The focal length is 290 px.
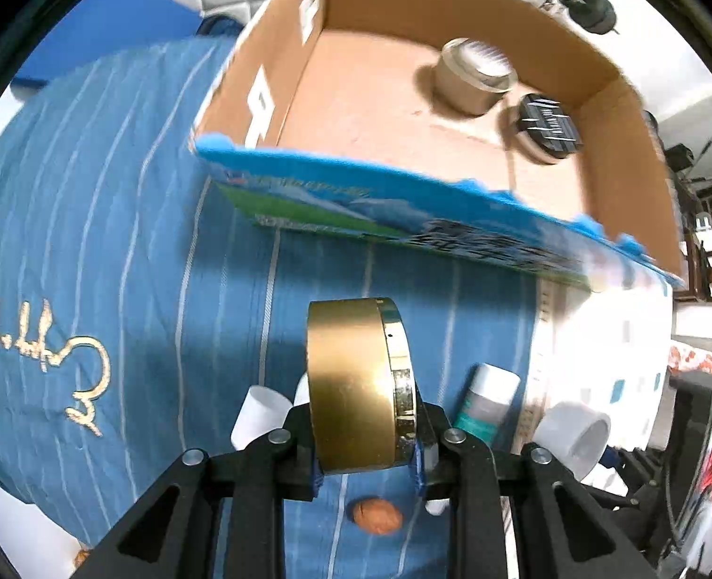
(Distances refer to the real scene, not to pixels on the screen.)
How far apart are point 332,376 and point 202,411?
0.588 feet

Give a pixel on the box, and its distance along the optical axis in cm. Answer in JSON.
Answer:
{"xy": [456, 103], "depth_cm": 22.6}

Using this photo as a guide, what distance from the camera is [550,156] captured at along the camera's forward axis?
0.725 ft

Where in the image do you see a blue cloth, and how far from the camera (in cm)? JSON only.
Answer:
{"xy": [126, 249], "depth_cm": 19.1}

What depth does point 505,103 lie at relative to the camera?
0.781 feet

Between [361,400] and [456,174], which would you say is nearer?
[361,400]

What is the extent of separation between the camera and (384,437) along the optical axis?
0.076 m

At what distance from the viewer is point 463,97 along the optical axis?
0.216 m

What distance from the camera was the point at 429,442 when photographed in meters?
0.074

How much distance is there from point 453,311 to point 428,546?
0.840 ft

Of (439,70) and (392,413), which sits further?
(439,70)

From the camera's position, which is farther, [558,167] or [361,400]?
[558,167]

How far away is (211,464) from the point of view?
0.213 ft

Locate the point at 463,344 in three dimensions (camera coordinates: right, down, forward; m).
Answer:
(0.089, 0.045, 0.222)

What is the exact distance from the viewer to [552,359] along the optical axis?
0.759ft

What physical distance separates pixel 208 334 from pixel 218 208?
0.098 meters

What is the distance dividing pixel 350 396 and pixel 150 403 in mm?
221

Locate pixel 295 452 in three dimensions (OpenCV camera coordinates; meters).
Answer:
(-0.018, 0.047, 0.073)

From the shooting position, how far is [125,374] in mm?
188

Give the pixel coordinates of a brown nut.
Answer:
(377, 516)
